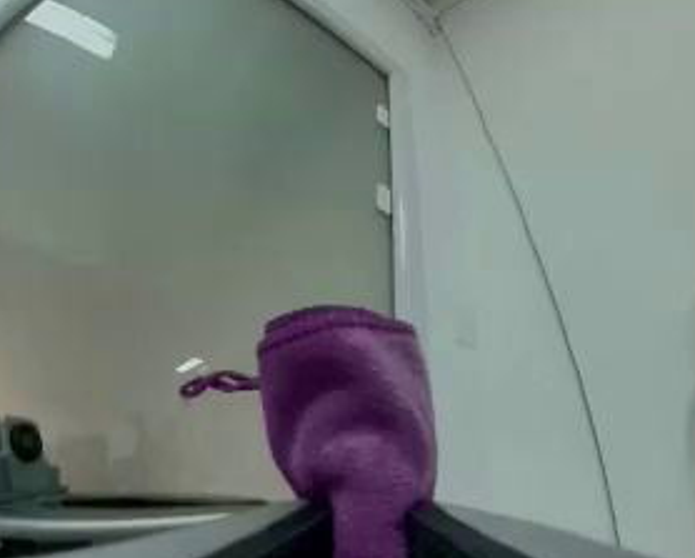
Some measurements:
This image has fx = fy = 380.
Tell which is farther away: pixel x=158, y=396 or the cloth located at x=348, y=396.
pixel x=158, y=396
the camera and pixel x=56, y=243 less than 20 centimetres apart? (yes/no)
no
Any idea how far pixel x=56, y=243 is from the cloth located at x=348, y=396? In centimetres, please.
55.0 centimetres
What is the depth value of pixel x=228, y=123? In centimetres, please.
72.2 centimetres
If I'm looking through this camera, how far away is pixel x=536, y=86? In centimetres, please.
104.1 centimetres
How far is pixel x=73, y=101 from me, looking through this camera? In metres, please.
0.541 metres
